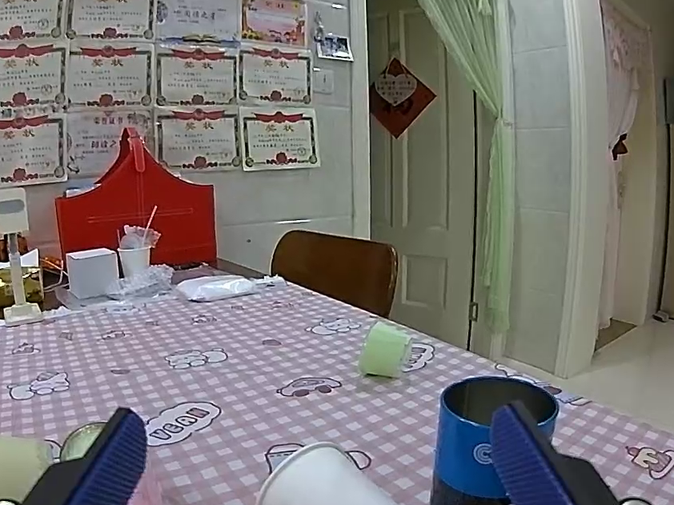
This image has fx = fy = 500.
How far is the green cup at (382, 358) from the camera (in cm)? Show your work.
Real size ≈ 5.9 cm
Edge pixels: (377, 376), (393, 325)
Size in the image = √((393 − 377)² + (376 − 325)²) = 53 px
Depth = focal length × real size / size in the image = 500 × 5.9 / 53 = 55.7 cm
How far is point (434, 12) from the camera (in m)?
1.778
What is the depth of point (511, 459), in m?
0.102
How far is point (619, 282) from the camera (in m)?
2.825
